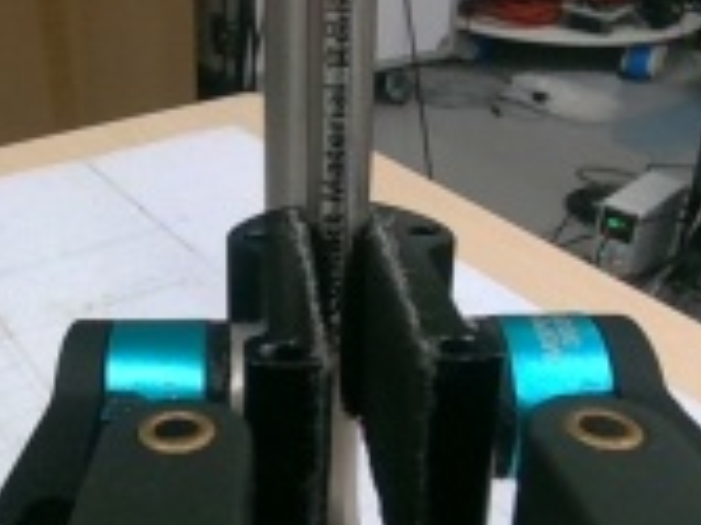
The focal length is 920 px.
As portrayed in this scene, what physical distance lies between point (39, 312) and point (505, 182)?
1.837 m

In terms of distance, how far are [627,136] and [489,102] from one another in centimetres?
40.6

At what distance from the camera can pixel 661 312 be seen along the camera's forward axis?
0.526 m

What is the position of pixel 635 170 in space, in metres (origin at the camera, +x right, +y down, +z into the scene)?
(0.684, -0.226, 2.321)

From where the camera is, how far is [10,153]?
2.240 feet

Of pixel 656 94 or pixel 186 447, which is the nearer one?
pixel 186 447

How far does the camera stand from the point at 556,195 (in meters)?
2.181

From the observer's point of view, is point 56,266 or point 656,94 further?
point 656,94

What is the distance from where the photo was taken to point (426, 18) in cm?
279.9

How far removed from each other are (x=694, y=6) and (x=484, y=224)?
2.776 m

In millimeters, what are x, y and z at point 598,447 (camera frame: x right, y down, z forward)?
(18, 14, 70)

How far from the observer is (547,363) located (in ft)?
0.280

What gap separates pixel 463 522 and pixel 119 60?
82.39 inches

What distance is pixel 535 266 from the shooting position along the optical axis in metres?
0.556

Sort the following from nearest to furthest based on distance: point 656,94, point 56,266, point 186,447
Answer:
1. point 186,447
2. point 56,266
3. point 656,94

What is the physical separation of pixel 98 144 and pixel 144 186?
0.320 ft

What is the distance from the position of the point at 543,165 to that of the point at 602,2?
0.888 metres

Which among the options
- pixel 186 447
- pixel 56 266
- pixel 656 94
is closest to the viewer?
pixel 186 447

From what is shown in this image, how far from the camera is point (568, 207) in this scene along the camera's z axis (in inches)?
82.53

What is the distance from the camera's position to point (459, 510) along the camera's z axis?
8.0cm

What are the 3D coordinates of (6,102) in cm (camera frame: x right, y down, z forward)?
(-75.3, -34.9, 191.4)

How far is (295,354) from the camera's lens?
3.05 inches
